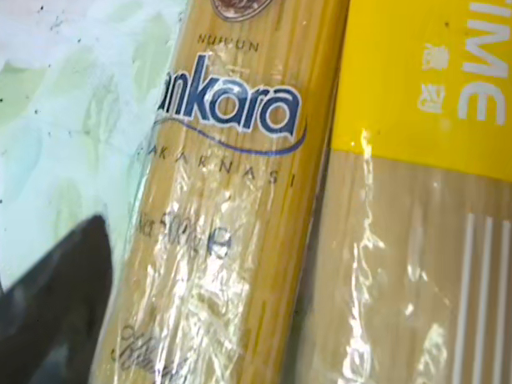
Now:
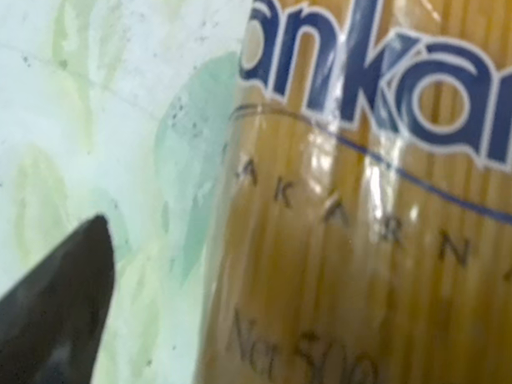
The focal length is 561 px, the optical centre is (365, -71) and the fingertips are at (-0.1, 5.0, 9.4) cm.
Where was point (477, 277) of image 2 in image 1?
[235, 178]
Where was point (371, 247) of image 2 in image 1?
[194, 171]
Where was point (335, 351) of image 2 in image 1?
[176, 219]
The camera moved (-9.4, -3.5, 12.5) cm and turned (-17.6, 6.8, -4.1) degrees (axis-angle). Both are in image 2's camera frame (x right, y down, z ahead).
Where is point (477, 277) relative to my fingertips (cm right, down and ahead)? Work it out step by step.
In image 1: (235, 178)
Lens distortion: small
Without the rotation = (235, 178) rotated by (17.6, -6.8, 4.1) degrees = (165, -15)
Parallax in x = 165 - 477 = -312 px
Pixels from centre = 165 - 365 = -200 px
Depth = (focal length · move right - pixels from centre · move ahead) / parallax = (561 · (-9.4) - (-200) · 12.5) / (-312) = (-5273.4 - (-2500)) / (-312) = -2773.4 / (-312) = 8.9 cm
Right of the camera ≈ 1.8 cm
Down from the camera ≈ 5.1 cm
From the fingertips = (right, down, depth) - fingertips = (1.8, 5.1, 8.9) - (-0.1, 5.0, 9.4) = (1.9, 0.1, -0.5) cm
Between the fingers? yes
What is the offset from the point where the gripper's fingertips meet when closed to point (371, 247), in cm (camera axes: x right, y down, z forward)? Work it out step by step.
In image 1: (194, 171)
Lens distortion: small
Without the rotation = (194, 171) rotated by (17.6, -6.8, 4.1) degrees = (124, -23)
Parallax in y = -23 - 247 = -270 px
Pixels from centre = -23 - (-71) = 48 px
Depth = (focal length · move down - pixels from centre · move ahead) / parallax = (561 · (-3.5) - 48 · 12.5) / (-270) = (-1963.5 - 600) / (-270) = -2563.5 / (-270) = 9.5 cm
Right of the camera ≈ 0.1 cm
Down from the camera ≈ 5.0 cm
From the fingertips = (right, down, depth) - fingertips = (0.1, 5.0, 9.5) - (-0.1, 5.0, 9.4) = (0.2, 0.0, 0.1) cm
Between the fingers? yes
